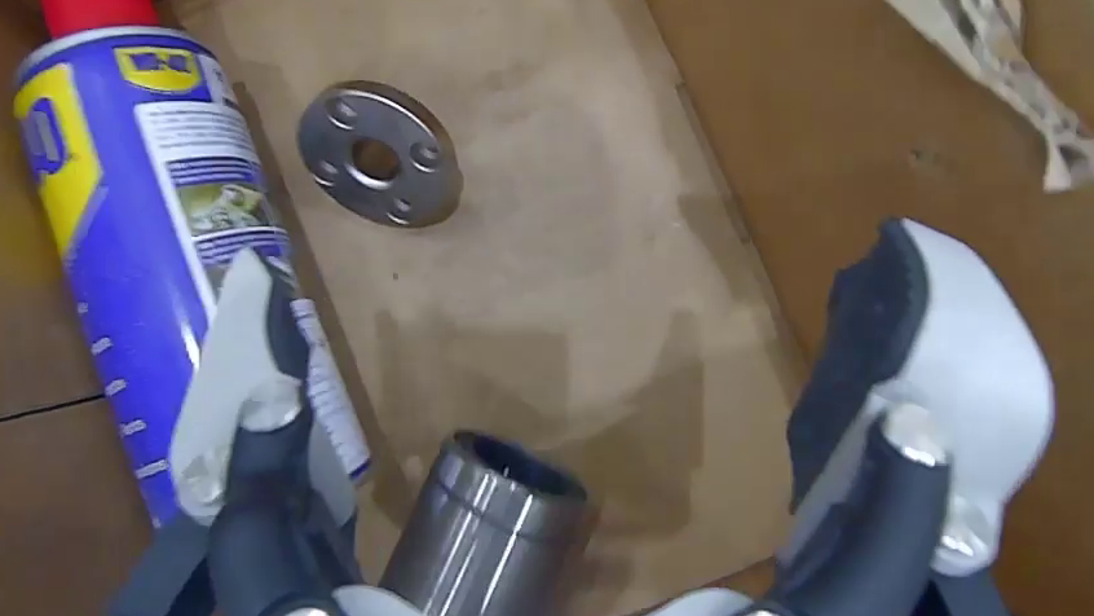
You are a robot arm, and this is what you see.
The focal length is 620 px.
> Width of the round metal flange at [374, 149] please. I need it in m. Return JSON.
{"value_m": 0.060}
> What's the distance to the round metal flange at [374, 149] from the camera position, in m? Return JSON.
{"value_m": 0.216}
